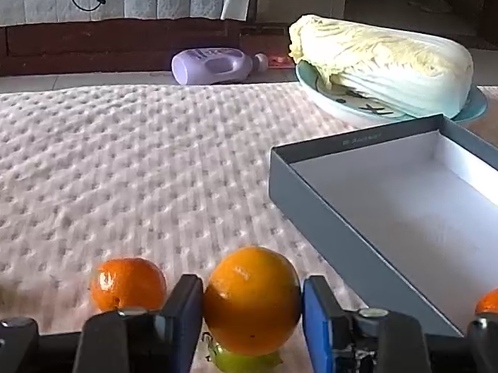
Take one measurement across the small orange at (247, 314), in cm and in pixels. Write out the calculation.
Real size: about 3.5 cm
Opposite edges: (234, 352), (271, 250)
Size in the image = sqrt((271 - 234)^2 + (352 - 250)^2) = 109 px
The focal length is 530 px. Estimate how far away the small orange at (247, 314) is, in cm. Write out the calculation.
Depth = focal length * real size / size in the image = 530 * 3.5 / 109 = 17.0 cm
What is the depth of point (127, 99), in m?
0.529
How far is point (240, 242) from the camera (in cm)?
34.7
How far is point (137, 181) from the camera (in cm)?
40.0
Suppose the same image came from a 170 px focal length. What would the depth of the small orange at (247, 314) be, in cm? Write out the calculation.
Depth = focal length * real size / size in the image = 170 * 3.5 / 109 = 5.5 cm
